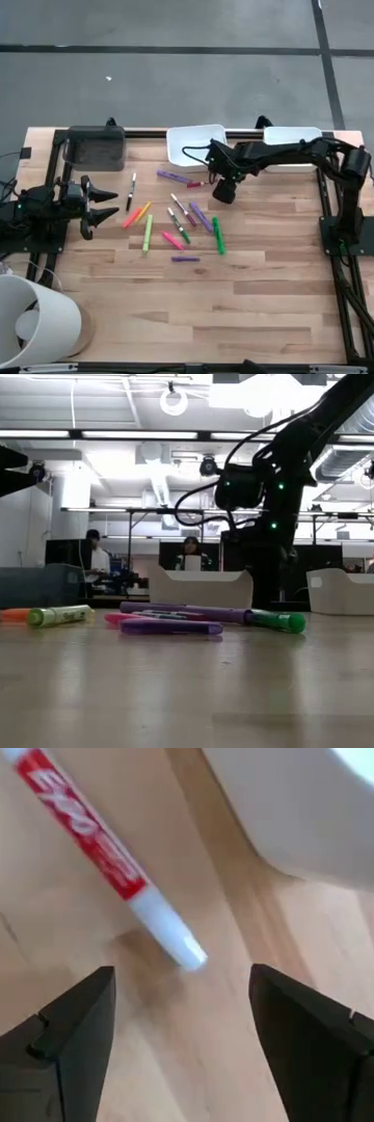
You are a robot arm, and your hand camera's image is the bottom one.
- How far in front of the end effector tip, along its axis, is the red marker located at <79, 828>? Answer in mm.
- Approx. 15mm.
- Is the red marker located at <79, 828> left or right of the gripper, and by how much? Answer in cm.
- I'd say 3.2cm left.
